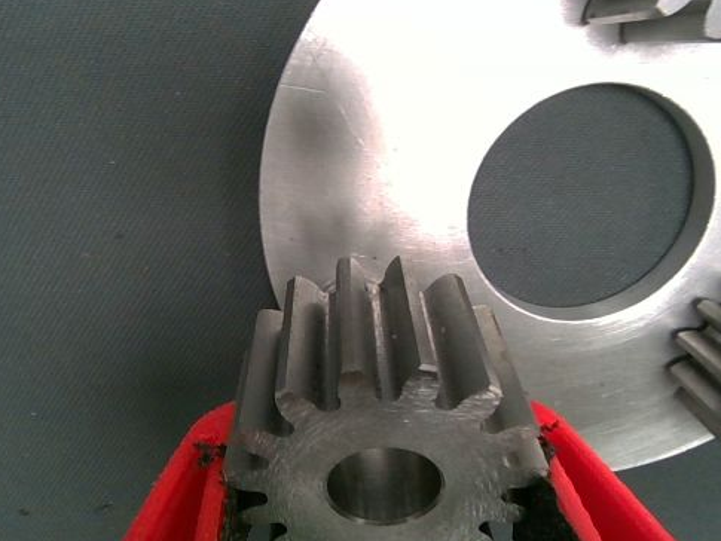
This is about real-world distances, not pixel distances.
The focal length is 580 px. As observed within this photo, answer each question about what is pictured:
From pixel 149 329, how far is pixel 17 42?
0.220 feet

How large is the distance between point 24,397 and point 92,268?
4.2cm

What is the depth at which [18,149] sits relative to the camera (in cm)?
11.8

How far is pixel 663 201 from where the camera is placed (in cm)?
12.8

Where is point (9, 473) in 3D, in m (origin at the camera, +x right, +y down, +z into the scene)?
(-0.095, 0.055, 0.147)

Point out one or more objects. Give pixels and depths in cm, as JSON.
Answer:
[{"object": "shiny disc", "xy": [405, 135], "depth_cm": 11.4}]

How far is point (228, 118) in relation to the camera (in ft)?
0.39

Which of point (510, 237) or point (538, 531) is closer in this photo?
point (538, 531)

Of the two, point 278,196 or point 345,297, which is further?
point 278,196

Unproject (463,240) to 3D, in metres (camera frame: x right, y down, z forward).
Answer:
(0.021, -0.006, 0.122)

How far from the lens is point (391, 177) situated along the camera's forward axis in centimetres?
11.6

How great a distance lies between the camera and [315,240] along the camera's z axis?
120 mm

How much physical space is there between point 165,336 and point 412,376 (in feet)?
0.28

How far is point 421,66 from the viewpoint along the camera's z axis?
0.11 meters

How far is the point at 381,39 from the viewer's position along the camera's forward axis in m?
0.11

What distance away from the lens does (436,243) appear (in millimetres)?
122

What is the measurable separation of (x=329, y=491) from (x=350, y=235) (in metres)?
0.06
